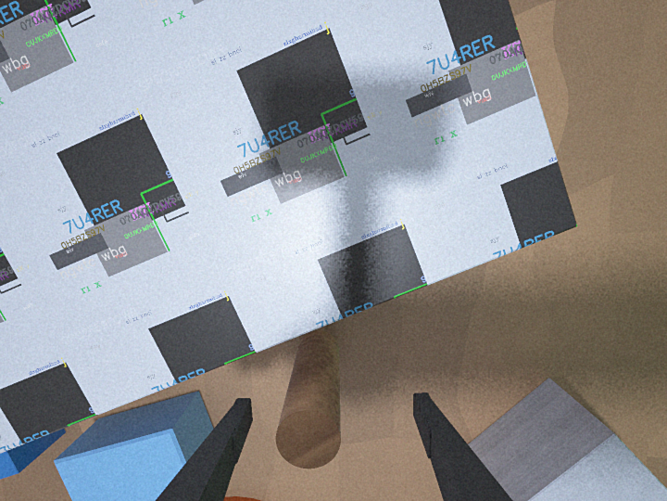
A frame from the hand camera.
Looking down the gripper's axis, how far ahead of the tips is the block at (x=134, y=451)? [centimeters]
roughly 2 centimeters
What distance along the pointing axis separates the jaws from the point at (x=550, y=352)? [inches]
roughly 2 inches
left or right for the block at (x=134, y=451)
left
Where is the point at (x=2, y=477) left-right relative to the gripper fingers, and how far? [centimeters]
16 centimeters left
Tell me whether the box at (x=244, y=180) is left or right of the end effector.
left
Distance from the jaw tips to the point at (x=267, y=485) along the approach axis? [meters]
roughly 0.05 meters
